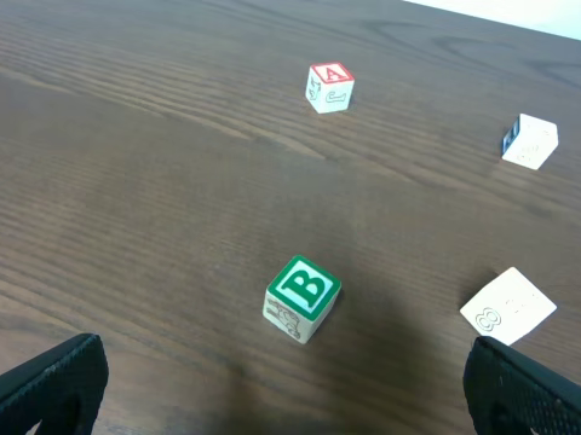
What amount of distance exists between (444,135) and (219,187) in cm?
20.6

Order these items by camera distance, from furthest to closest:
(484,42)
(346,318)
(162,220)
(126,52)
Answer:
1. (484,42)
2. (126,52)
3. (162,220)
4. (346,318)

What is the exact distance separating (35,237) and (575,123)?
1.556 feet

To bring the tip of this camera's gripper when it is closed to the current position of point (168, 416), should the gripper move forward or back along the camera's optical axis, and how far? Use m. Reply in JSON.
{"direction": "forward", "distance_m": 0.091}

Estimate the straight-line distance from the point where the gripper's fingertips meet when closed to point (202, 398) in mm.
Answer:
120

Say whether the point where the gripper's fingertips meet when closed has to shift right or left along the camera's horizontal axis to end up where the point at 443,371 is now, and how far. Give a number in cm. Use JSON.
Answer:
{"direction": "right", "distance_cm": 8.7}

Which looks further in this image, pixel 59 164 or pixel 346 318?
pixel 59 164

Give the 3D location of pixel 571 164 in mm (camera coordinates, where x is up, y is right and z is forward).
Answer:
(46, 248, 347)

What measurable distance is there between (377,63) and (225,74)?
0.16 meters

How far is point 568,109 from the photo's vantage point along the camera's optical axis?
40.5cm

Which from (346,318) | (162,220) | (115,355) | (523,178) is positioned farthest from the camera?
(523,178)

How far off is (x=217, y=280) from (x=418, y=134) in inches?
8.73

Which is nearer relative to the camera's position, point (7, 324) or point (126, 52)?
point (7, 324)

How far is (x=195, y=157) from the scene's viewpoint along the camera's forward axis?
0.30 metres

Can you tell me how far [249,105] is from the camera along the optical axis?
344 mm

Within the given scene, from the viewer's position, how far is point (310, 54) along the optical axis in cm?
40.9

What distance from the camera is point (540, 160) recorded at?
0.33 metres

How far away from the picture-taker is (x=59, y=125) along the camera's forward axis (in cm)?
29.9

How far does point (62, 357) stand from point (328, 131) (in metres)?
0.29

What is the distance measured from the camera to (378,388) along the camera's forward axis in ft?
0.68

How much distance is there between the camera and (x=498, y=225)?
11.44 inches

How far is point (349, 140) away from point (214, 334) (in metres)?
0.20

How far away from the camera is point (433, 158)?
1.079ft

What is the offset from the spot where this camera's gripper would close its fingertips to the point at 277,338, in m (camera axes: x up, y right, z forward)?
(-0.033, -0.004, 0.121)

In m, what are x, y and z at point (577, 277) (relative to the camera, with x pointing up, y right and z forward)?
(-0.041, 0.197, 0.270)

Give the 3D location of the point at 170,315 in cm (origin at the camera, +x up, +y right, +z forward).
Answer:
(-5.5, -6.7, 21.7)

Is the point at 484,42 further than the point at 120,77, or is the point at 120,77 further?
the point at 484,42
